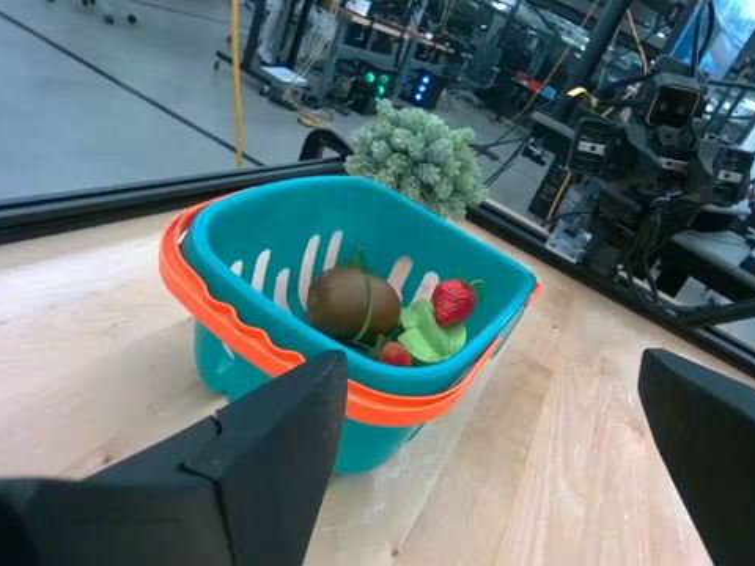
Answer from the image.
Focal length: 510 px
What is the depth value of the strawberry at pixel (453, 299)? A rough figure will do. It's 14 inches away.
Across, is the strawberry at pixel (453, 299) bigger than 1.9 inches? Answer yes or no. no
